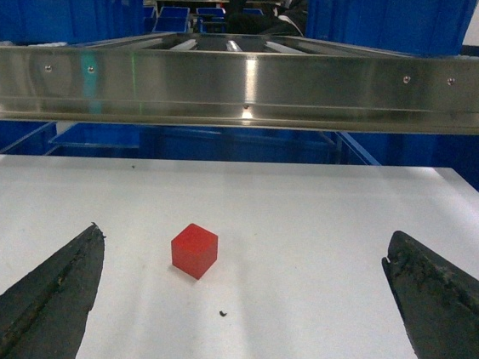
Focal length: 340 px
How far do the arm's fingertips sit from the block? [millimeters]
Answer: 243 mm
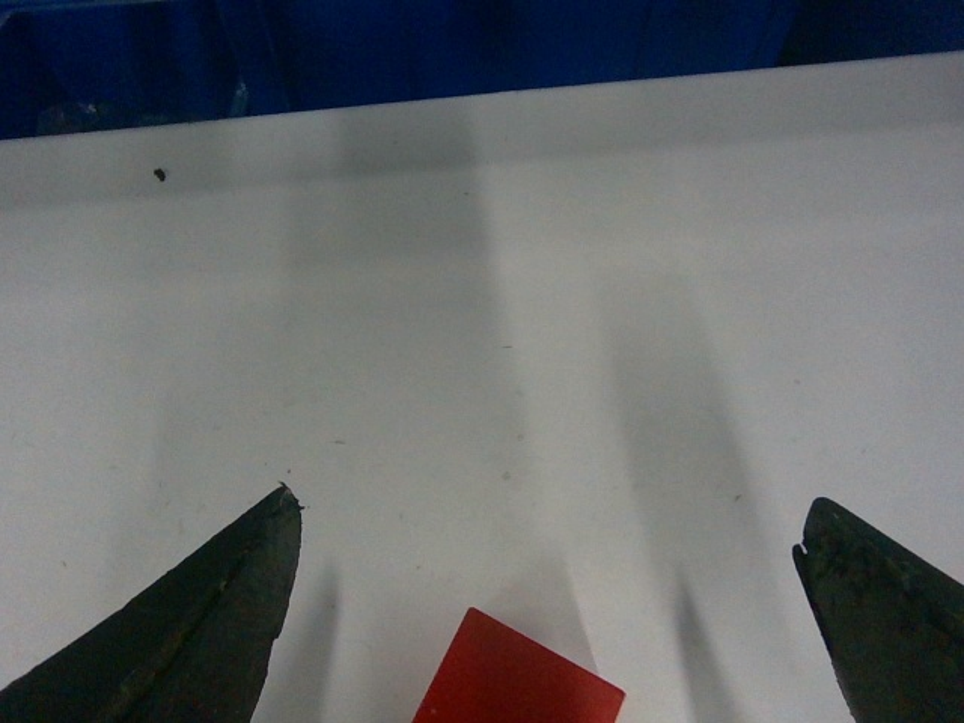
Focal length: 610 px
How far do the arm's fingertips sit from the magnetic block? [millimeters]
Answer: 36 mm
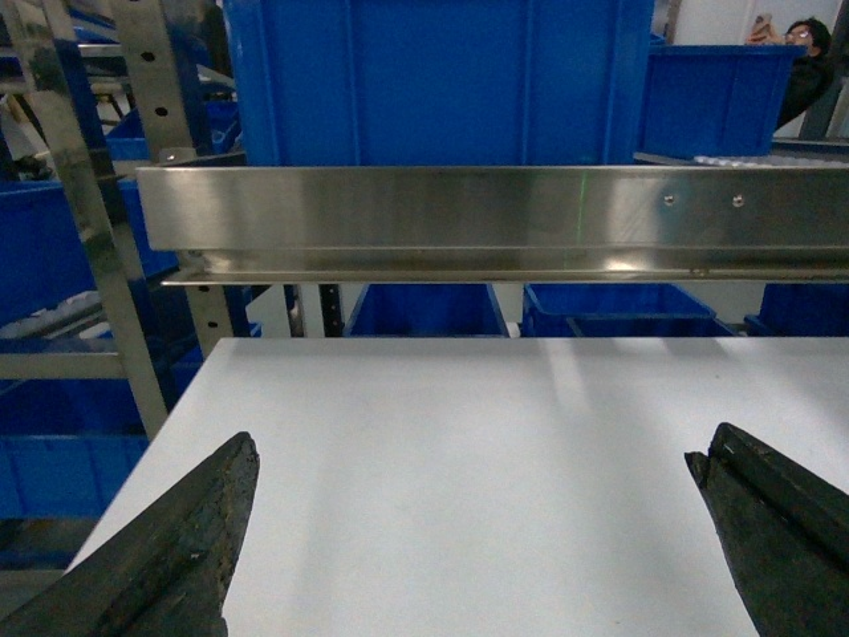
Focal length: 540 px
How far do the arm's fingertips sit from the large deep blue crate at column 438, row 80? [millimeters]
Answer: 386 mm
